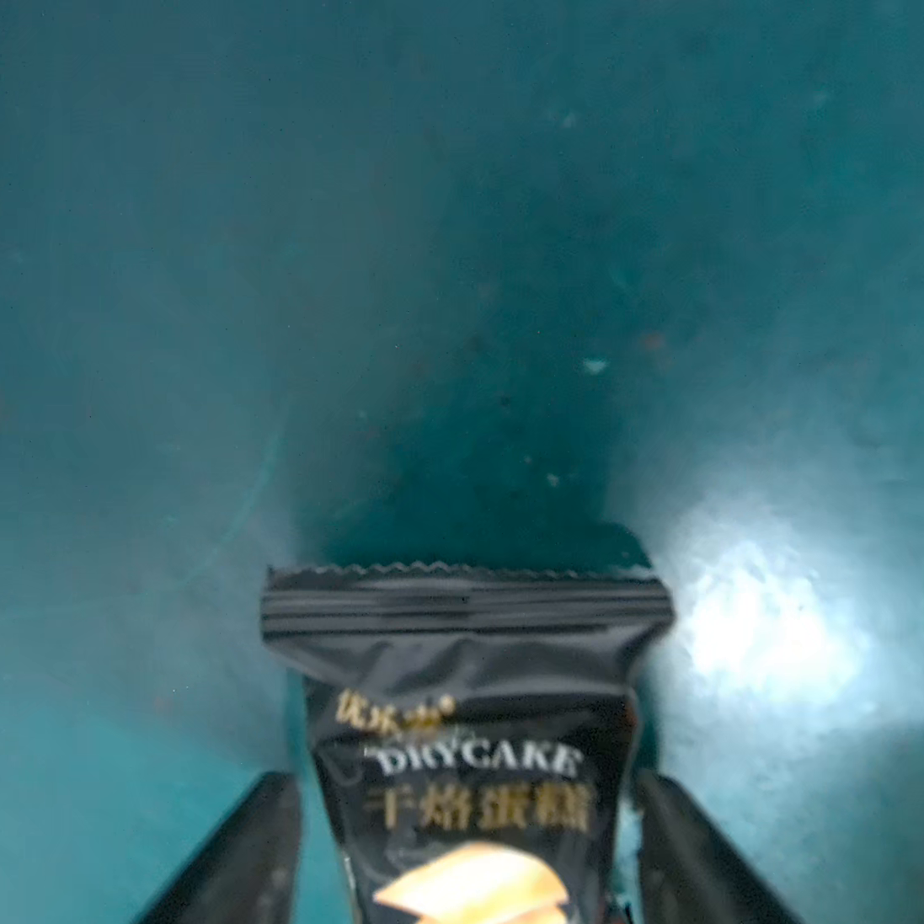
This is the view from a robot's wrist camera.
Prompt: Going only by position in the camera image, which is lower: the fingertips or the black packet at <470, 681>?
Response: In the camera image, the fingertips appear lower than the black packet at <470, 681>.

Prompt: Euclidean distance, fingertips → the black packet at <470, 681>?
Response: Estimated at 37 millimeters.

